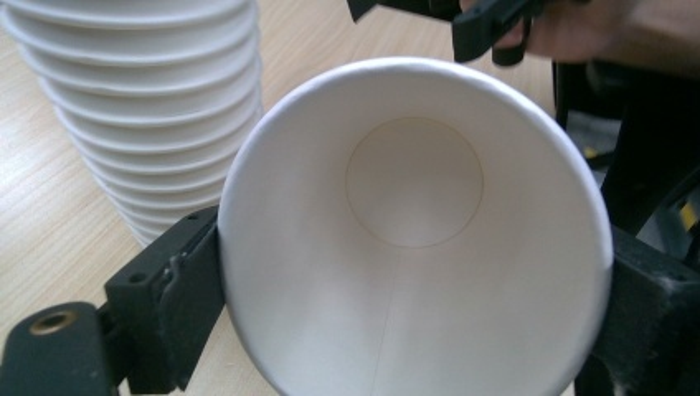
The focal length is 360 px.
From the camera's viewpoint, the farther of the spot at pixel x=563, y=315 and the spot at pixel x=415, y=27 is the spot at pixel x=415, y=27.
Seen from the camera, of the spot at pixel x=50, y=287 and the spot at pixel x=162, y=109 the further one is the spot at pixel x=50, y=287.
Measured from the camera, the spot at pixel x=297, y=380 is 0.086 m away.
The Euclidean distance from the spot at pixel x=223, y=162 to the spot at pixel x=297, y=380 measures 0.111 m.
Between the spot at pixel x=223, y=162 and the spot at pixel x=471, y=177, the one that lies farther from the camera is the spot at pixel x=223, y=162.
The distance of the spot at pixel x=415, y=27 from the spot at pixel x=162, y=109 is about 0.420 m.
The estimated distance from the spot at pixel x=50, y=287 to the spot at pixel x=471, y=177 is 0.232 m.
